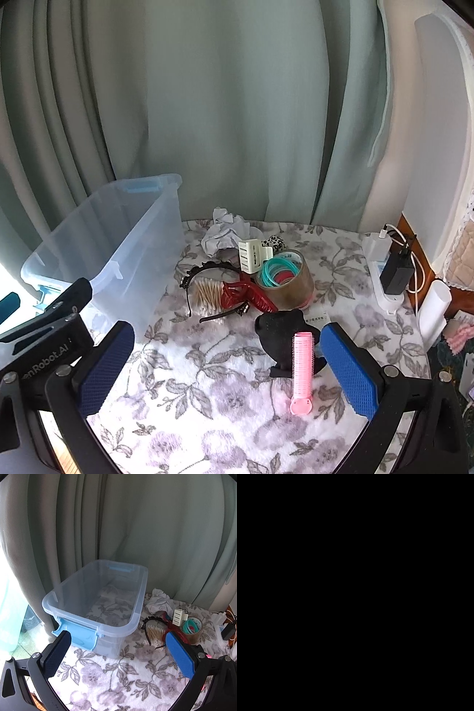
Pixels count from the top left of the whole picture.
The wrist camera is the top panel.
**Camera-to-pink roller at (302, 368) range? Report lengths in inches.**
8.7 in.

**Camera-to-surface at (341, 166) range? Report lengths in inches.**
15.4 in.

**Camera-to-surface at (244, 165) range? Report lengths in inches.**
17.7 in.

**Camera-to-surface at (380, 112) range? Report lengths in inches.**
11.7 in.

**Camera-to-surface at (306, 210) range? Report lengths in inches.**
19.0 in.

